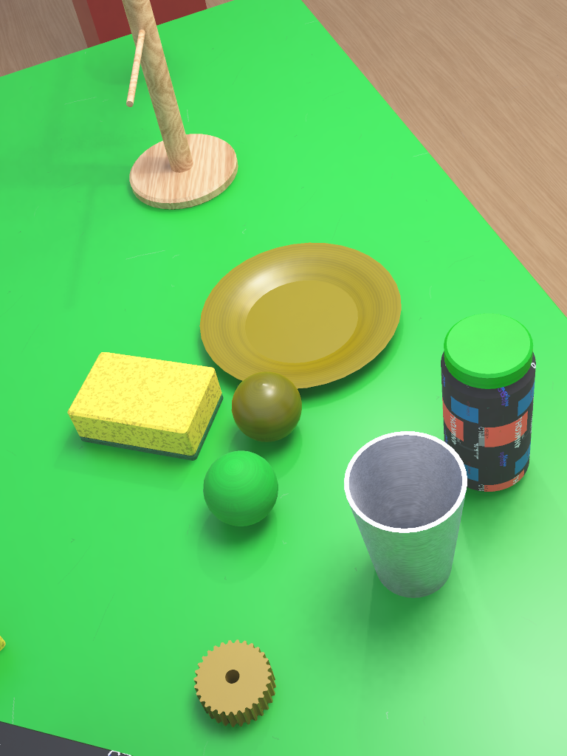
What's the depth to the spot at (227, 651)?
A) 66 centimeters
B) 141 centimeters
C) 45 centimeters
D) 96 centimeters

A

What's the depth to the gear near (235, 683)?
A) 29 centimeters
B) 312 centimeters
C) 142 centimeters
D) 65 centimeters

D

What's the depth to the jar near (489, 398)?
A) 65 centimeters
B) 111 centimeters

A

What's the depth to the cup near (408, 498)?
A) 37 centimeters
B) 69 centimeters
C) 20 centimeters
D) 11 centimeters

B

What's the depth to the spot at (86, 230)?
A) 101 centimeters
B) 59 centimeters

A

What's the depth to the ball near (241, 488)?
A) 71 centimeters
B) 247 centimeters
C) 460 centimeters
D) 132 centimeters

A

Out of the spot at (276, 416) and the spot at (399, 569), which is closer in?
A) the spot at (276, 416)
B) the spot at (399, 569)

B

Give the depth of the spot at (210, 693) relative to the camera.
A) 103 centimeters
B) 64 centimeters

B

